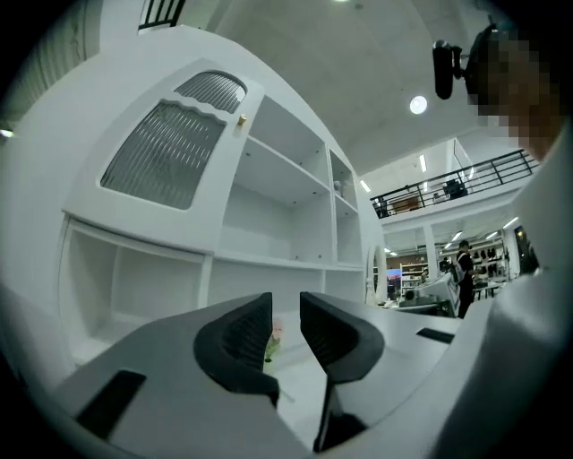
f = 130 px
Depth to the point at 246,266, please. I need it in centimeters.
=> 51.7 cm or so.
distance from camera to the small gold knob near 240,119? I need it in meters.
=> Around 0.295 m.
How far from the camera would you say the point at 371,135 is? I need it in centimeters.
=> About 382.7 cm from the camera.
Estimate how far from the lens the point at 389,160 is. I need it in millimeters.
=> It's roughly 4011 mm from the lens.
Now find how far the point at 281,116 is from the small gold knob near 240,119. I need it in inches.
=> Somewhere around 13.7 in.
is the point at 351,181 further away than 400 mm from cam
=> Yes.
